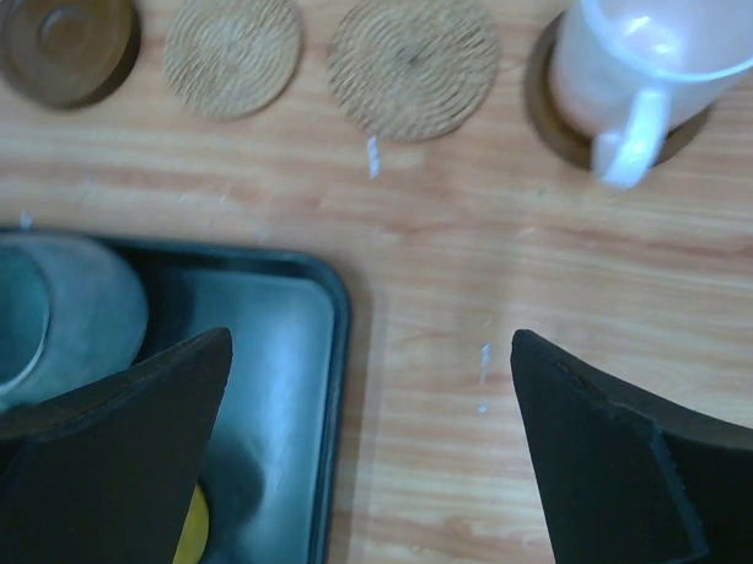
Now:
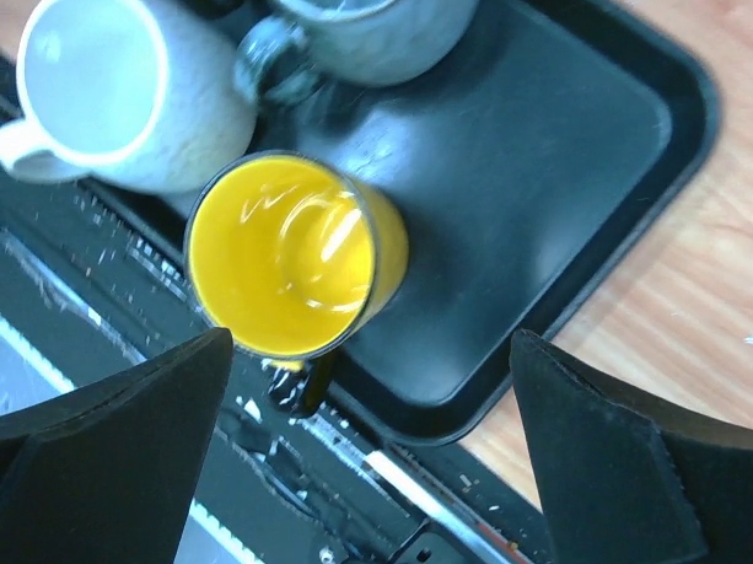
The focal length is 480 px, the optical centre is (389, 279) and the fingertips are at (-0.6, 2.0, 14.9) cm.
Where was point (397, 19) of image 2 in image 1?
[54, 362]
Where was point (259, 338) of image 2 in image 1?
out of view
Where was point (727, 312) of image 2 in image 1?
[453, 399]
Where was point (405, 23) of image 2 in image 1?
[66, 359]
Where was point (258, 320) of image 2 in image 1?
out of view
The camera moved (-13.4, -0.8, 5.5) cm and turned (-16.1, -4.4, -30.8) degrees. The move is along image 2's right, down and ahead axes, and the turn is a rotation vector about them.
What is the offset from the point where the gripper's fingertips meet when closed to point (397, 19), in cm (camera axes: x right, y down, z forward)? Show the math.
Match in image 1: (54, 362)
Lens distortion: small
Without the rotation = (54, 362) rotated by (16.1, 4.4, 30.8) degrees = (132, 59)
Disparity in x = 132 − 397 = -265 px
Pixels from centre = 132 − 389 = -257 px
Depth = (focal length × move right − pixels from centre × move ahead) ÷ disparity = (480 × (-13.4) − (-257) × 5.5) ÷ (-265) = (-6432 − (-1413.5)) ÷ (-265) = -5018.5 ÷ (-265) = 18.9 cm
Right of the camera ≈ 0.3 cm
Down from the camera ≈ -10.4 cm
Offset = (right, down, depth) − fingertips = (0.3, -10.4, 18.9) − (-0.6, 2.0, 14.9) = (0.9, -12.4, 4.0) cm
Between the fingers? no
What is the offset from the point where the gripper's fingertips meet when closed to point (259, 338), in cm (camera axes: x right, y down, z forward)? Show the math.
Match in image 1: out of view, so can't triangulate
Depth by eye ≈ 21.1 cm
Right of the camera = (x − centre x) × depth ÷ focal length = (259 − 389) × 21.1 ÷ 480 = -5.7 cm
Down from the camera = (y − centre y) × depth ÷ focal length = (338 − 279) × 21.1 ÷ 480 = 2.6 cm
Offset = (right, down, depth) − fingertips = (-5.7, 2.6, 21.1) − (-0.6, 2.0, 14.9) = (-5.1, 0.6, 6.2) cm
Between the fingers? no
